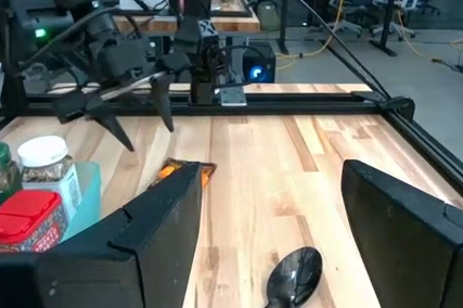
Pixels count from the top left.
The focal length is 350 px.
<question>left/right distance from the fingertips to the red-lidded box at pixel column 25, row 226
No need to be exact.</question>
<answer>Should be 0.20 metres left.</answer>
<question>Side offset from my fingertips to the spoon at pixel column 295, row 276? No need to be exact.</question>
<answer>Just about 0.04 metres right.</answer>
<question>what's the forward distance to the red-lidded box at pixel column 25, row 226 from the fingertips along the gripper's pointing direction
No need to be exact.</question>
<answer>About 0.16 metres along the axis.</answer>
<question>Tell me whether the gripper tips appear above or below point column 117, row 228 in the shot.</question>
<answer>In the shot, the gripper tips are above point column 117, row 228.</answer>
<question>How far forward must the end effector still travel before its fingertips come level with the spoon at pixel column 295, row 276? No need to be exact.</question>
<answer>About 0.18 metres, forward only.</answer>
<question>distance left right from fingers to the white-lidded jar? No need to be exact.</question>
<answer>0.21 metres left or so.</answer>
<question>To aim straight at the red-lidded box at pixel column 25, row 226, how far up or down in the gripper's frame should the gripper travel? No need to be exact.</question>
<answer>It's 0.13 metres down.</answer>
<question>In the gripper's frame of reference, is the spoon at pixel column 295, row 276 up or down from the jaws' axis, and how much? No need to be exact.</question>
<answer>About 0.21 metres down.</answer>
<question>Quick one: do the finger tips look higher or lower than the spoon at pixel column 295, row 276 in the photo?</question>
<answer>The finger tips are higher in the photo.</answer>
